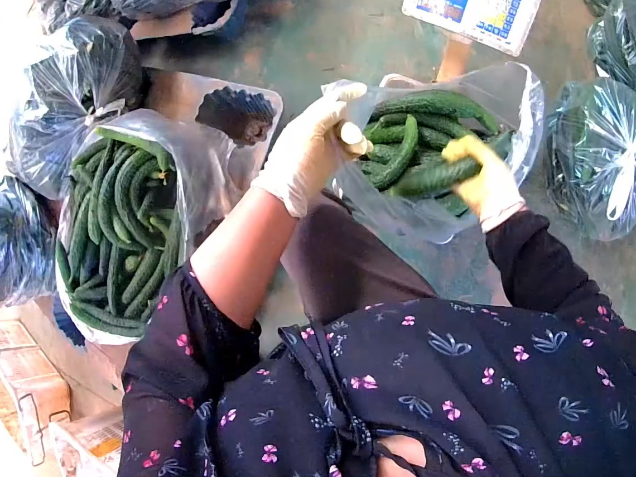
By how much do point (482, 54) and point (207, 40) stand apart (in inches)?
36.80

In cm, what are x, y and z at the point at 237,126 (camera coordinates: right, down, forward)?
(-23.5, -31.2, 91.8)

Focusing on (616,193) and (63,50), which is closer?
(616,193)

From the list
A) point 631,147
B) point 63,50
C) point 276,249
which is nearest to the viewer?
point 276,249

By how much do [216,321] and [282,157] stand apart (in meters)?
0.172

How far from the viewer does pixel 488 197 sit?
411mm

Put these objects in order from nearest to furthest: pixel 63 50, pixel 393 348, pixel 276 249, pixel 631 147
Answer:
pixel 393 348 < pixel 276 249 < pixel 631 147 < pixel 63 50

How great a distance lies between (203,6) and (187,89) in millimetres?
323

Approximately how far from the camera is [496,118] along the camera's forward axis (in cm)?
61.6

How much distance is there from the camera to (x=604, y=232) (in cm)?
53.8

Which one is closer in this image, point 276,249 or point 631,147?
point 276,249

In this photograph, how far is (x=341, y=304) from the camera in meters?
0.420

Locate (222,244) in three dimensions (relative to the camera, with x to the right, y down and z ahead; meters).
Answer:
(-0.085, 0.007, 0.297)

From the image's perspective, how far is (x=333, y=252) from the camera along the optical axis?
405 mm

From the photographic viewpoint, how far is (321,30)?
0.927m

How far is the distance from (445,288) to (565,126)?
48.4 cm

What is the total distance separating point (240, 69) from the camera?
3.251 feet

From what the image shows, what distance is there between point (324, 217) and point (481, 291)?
1.946 ft

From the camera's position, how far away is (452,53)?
69.0 cm

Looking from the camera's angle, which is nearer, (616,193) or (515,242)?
(515,242)

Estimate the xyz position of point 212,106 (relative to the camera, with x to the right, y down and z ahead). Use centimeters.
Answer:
(-30.0, -35.3, 86.5)

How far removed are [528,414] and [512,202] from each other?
0.310 metres

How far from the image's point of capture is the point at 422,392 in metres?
0.187
